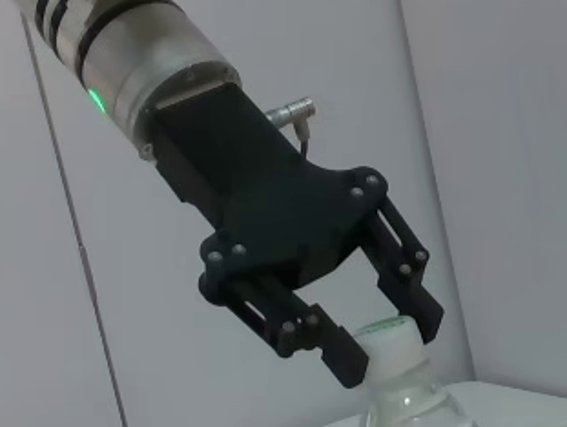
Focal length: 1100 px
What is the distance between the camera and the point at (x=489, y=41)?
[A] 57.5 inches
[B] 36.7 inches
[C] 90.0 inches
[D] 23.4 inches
[B] 36.7 inches

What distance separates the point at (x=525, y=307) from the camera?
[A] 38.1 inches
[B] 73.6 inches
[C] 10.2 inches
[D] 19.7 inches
[A] 38.1 inches

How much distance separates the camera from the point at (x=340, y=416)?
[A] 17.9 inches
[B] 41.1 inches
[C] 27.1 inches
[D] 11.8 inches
[B] 41.1 inches

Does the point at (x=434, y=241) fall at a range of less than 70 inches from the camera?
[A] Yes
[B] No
[A] Yes

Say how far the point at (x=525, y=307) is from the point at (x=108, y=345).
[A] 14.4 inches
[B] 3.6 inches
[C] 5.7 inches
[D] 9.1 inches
[A] 14.4 inches

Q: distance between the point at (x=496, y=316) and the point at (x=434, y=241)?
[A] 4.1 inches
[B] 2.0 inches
[A] 4.1 inches

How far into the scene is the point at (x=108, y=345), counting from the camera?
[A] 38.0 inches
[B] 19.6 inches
[A] 38.0 inches

